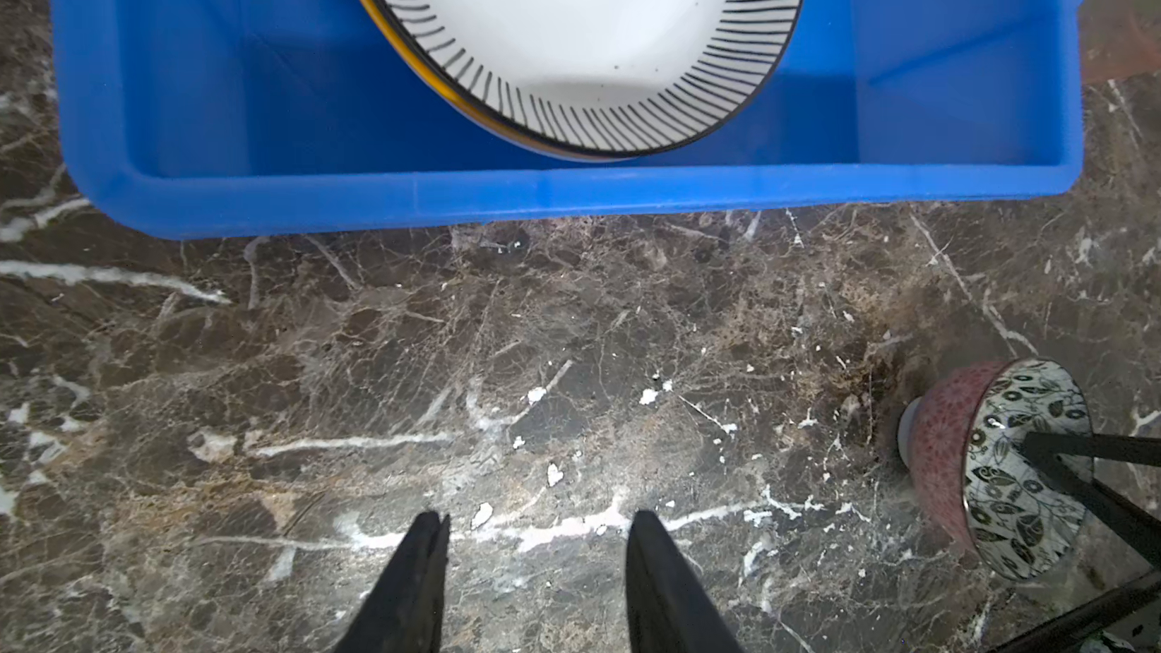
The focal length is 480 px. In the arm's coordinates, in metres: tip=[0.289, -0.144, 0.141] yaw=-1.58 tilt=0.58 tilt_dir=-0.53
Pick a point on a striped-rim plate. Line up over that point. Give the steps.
Striped-rim plate: at (595, 54)
Where the gripper would land: (441, 397)
Offset right in the image ~ 0.062 m
Offset up in the image ~ 0.143 m
Image right, in the arm's axes = (cos(yaw), sin(yaw)) = (cos(-1.58), sin(-1.58)) = (-0.009, -1.000)
Image up, in the arm's axes = (-sin(yaw), cos(yaw)) = (1.000, -0.009)
Move = offset right * image right + offset up * image up = 0.062 * (-0.009, -1.000) + 0.143 * (1.000, -0.009) = (0.142, -0.063) m
Goal = tip + move = (0.289, -0.144) + (0.142, -0.063) = (0.431, -0.207) m
Distance to move = sqrt(0.142**2 + (-0.063)**2) = 0.155 m
Lined up before moving (within 0.02 m)? 0.155 >= 0.02, so no
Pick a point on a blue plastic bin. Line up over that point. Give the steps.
Blue plastic bin: at (525, 198)
Where the gripper would land: (441, 397)
Offset right in the image ~ 0.009 m
Offset up in the image ~ 0.070 m
Image right, in the arm's axes = (cos(yaw), sin(yaw)) = (cos(-1.58), sin(-1.58)) = (-0.009, -1.000)
Image up, in the arm's axes = (-sin(yaw), cos(yaw)) = (1.000, -0.009)
Move = offset right * image right + offset up * image up = 0.009 * (-0.009, -1.000) + 0.070 * (1.000, -0.009) = (0.070, -0.010) m
Goal = tip + move = (0.289, -0.144) + (0.070, -0.010) = (0.359, -0.154) m
Distance to move = sqrt(0.070**2 + (-0.010)**2) = 0.071 m
Lined up before moving (within 0.02 m)? 0.071 >= 0.02, so no
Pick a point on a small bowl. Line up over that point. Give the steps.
Small bowl: at (1008, 470)
Where the gripper would land: (441, 397)
Offset right in the image ~ 0.334 m
Offset up in the image ~ -0.058 m
Image right, in the arm's axes = (cos(yaw), sin(yaw)) = (cos(-1.58), sin(-1.58)) = (-0.009, -1.000)
Image up, in the arm's axes = (-sin(yaw), cos(yaw)) = (1.000, -0.009)
Move = offset right * image right + offset up * image up = 0.334 * (-0.009, -1.000) + (-0.058) * (1.000, -0.009) = (-0.061, -0.333) m
Goal = tip + move = (0.289, -0.144) + (-0.061, -0.333) = (0.228, -0.477) m
Distance to move = sqrt((-0.061)**2 + (-0.333)**2) = 0.339 m
Lined up before moving (within 0.02 m)? 0.339 >= 0.02, so no
